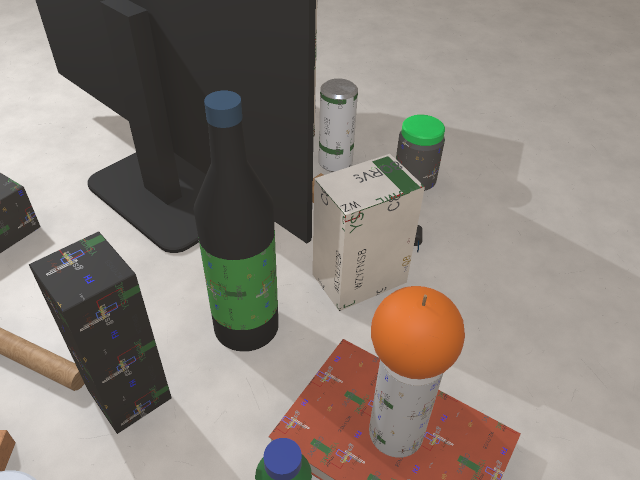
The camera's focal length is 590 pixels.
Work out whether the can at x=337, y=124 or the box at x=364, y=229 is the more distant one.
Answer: can
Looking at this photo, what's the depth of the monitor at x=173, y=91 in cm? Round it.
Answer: 71
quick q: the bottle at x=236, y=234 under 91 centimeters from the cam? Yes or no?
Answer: Yes
